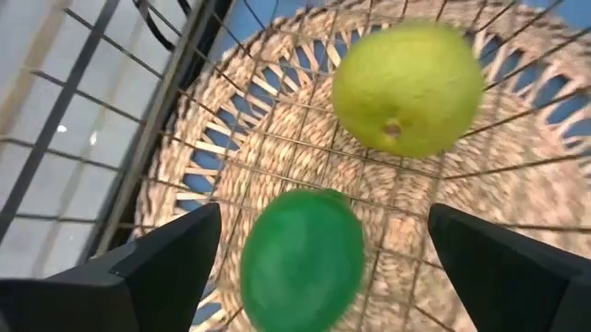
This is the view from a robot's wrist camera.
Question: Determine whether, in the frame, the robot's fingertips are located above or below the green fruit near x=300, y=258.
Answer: Above.

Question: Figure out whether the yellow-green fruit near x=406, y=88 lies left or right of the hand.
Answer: Right.

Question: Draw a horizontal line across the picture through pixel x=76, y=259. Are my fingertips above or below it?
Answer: Above.

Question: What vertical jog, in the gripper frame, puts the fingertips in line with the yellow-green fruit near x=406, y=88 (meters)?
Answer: Up by 0.043m.

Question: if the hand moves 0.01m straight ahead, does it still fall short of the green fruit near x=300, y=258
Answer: Yes.

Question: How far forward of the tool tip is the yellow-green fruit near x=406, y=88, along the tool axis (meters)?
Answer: Approximately 0.059m.

